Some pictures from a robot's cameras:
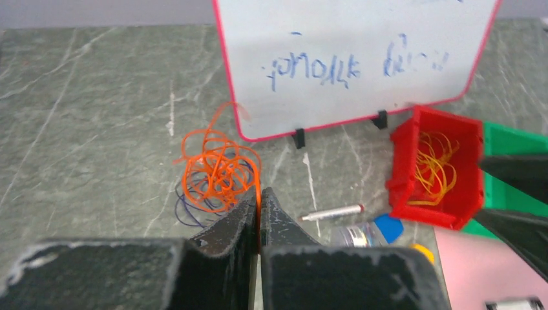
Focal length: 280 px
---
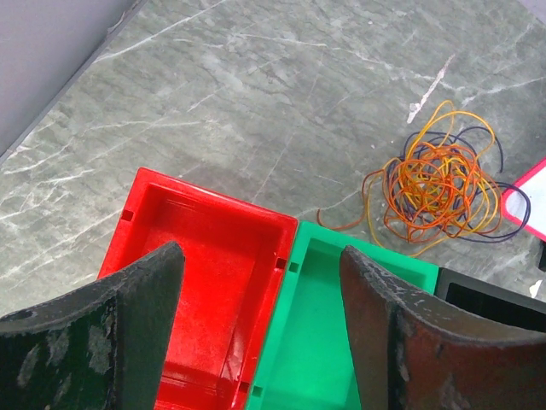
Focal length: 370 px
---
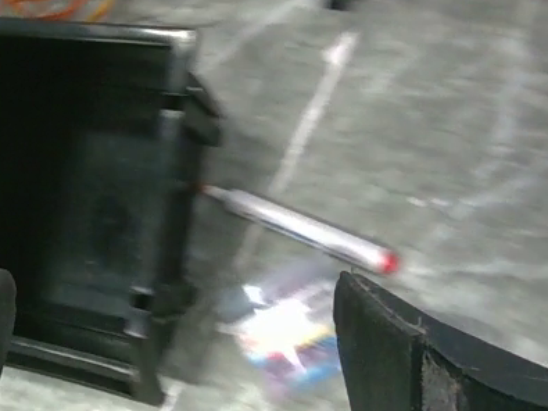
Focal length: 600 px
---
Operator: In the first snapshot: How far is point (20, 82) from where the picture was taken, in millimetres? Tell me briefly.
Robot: The camera sees point (20, 82) at a depth of 464 mm.
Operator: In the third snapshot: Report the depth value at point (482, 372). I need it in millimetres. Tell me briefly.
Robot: Point (482, 372) is at a depth of 85 mm.
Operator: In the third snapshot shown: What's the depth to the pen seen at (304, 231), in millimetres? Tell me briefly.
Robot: From where the picture was taken, the pen seen at (304, 231) is about 322 mm away.
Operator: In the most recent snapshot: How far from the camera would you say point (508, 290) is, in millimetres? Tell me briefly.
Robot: The camera sees point (508, 290) at a depth of 311 mm.
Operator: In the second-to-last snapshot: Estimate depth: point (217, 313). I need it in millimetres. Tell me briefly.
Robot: The estimated depth of point (217, 313) from the camera is 329 mm.
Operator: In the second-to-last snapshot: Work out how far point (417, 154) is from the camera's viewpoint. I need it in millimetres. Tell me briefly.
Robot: Point (417, 154) lies at roughly 382 mm from the camera.
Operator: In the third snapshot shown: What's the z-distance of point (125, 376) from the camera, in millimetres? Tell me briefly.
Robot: The depth of point (125, 376) is 292 mm.
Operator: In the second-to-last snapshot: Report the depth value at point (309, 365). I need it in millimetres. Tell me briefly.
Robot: In camera coordinates, point (309, 365) has a depth of 340 mm.
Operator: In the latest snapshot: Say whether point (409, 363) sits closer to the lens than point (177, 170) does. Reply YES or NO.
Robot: YES
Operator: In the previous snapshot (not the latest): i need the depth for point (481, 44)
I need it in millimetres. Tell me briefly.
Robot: The distance from the camera to point (481, 44) is 421 mm.
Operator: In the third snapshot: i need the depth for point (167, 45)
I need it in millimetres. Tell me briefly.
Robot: The range from the camera to point (167, 45) is 267 mm.
